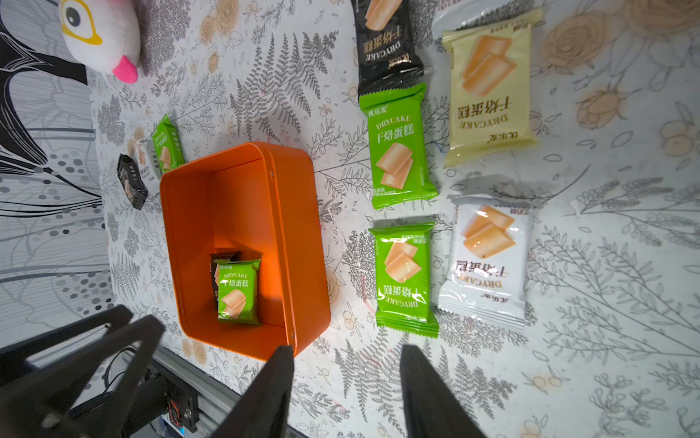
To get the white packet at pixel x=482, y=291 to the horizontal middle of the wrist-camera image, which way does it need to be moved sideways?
left
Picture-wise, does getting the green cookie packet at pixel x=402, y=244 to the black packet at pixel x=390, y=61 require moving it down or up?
up
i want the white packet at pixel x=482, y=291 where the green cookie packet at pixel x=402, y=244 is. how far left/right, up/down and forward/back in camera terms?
left by 50mm, up by 28mm, forward by 22mm
